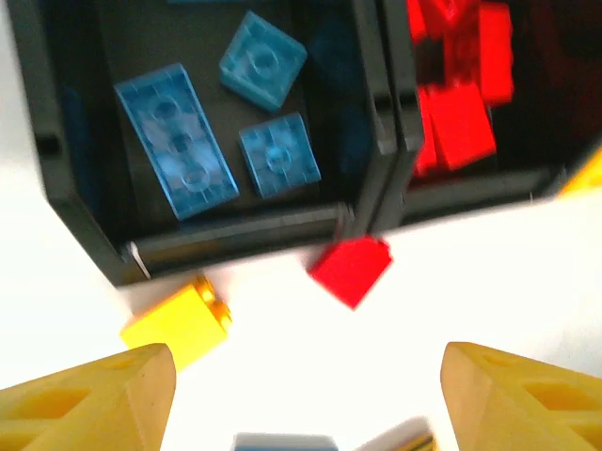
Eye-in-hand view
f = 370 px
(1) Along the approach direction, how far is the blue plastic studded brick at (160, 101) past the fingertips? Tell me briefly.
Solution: Close to 108 mm.
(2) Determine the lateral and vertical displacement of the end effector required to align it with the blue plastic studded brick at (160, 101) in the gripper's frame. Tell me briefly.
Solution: Shift 67 mm left and 50 mm up.
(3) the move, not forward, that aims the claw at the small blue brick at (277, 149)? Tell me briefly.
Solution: I'd say 15 mm left and 26 mm up.
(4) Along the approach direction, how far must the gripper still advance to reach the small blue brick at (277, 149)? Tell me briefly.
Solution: The small blue brick at (277, 149): 113 mm.
